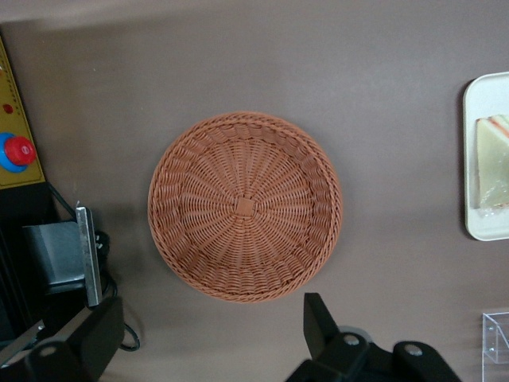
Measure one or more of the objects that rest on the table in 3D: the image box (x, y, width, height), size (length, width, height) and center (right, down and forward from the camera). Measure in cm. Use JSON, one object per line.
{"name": "round brown wicker basket", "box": [148, 112, 194, 190], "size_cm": [28.4, 28.2, 6.0], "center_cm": [-1.4, 2.8, 49.1]}

